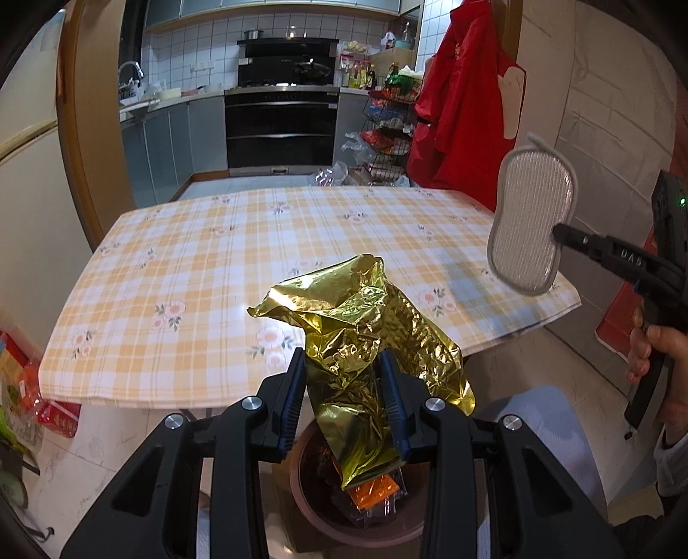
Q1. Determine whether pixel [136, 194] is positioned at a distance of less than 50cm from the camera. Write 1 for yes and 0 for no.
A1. 0

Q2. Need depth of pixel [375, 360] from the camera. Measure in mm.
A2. Pixel [375, 360] sits about 124mm away.

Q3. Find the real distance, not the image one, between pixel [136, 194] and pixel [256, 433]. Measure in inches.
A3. Straight line: 62.0in.

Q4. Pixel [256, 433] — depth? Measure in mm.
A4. 67mm from the camera.

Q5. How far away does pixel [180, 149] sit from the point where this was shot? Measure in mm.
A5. 1540mm, roughly.

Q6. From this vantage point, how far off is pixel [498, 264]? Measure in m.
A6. Looks like 0.267m.

